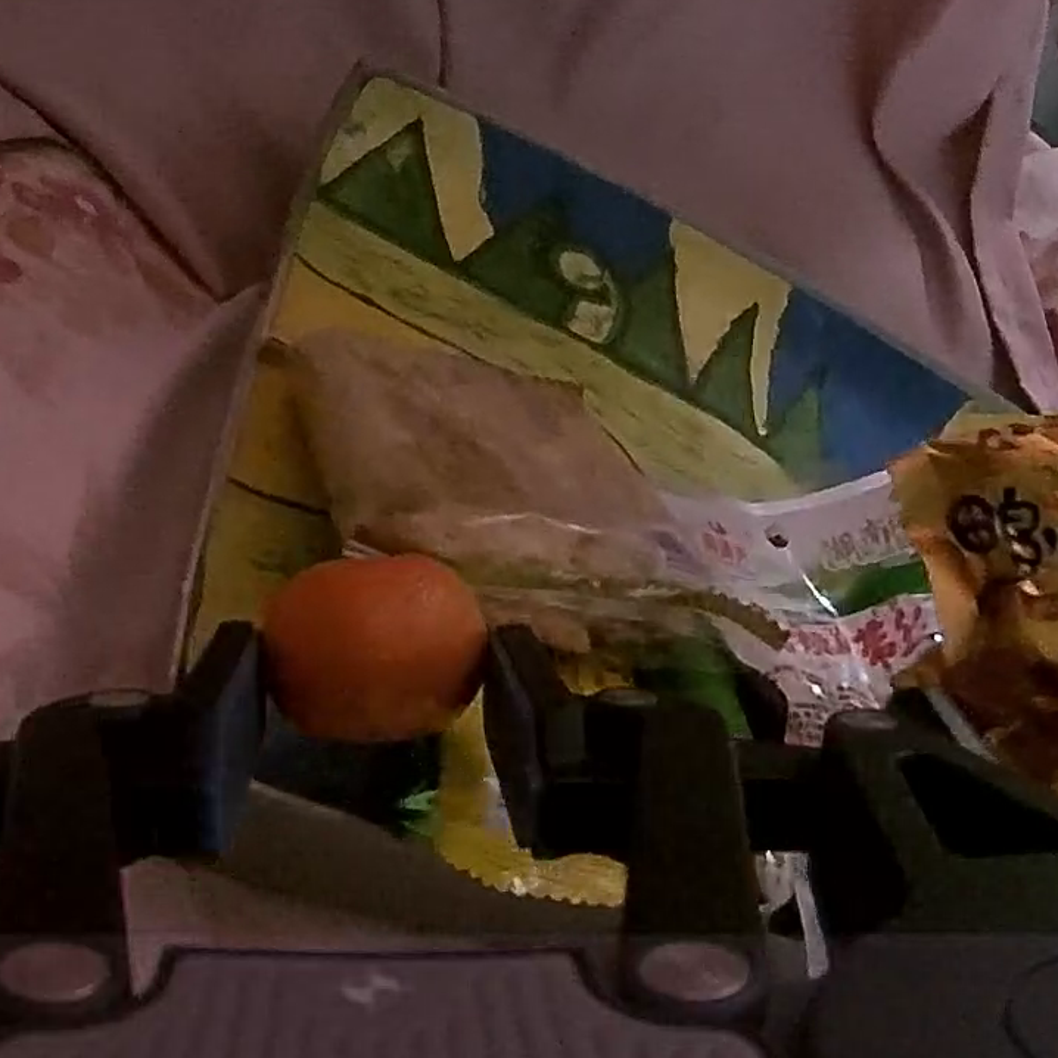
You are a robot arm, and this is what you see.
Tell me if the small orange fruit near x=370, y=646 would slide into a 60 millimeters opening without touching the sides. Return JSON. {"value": true}
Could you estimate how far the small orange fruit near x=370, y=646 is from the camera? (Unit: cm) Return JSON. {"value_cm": 13.3}
